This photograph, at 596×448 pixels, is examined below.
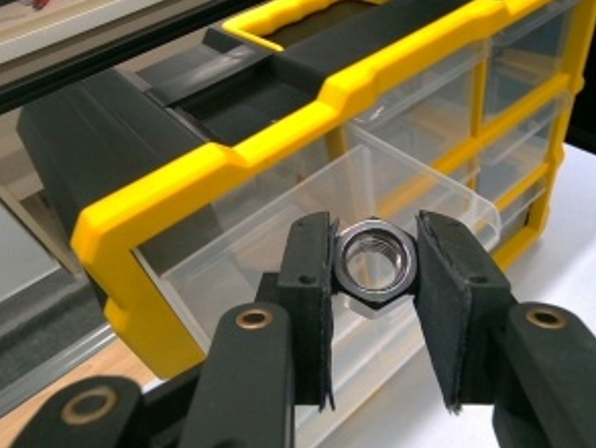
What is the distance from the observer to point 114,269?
0.602 feet

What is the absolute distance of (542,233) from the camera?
0.504 metres

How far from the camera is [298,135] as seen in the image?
0.679ft

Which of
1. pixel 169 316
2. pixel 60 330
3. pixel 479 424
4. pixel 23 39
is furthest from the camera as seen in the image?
pixel 60 330

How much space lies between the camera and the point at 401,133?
0.268 meters

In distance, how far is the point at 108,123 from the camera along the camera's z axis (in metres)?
0.231

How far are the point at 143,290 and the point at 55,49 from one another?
1247 mm

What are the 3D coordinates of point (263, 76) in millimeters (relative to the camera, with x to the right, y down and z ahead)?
(-19, -84, 254)

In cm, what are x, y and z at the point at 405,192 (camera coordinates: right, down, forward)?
(5.3, -1.5, 21.1)

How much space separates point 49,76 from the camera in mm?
937

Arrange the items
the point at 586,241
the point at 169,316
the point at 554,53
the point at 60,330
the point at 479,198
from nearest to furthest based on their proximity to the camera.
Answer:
the point at 479,198, the point at 169,316, the point at 554,53, the point at 586,241, the point at 60,330

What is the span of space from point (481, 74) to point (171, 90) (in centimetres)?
19.5

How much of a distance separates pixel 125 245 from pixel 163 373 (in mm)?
82

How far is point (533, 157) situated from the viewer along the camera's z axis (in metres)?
0.401

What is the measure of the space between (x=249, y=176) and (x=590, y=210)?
48.9 cm

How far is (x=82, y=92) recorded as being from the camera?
0.874ft

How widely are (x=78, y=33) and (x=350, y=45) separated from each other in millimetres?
1188

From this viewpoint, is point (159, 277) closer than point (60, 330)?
Yes

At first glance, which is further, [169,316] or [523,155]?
[523,155]

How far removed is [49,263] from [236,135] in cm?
148.8

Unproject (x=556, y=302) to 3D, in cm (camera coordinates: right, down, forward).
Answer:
(27.0, 8.2, 44.0)

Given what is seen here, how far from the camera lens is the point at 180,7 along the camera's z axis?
4.283 feet

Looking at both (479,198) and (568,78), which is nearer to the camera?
(479,198)
